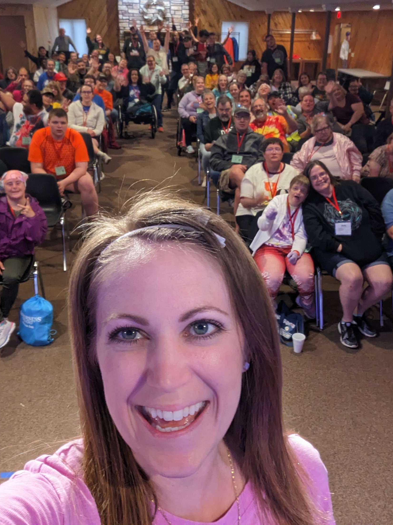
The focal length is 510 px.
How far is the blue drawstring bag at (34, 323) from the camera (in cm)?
363.1
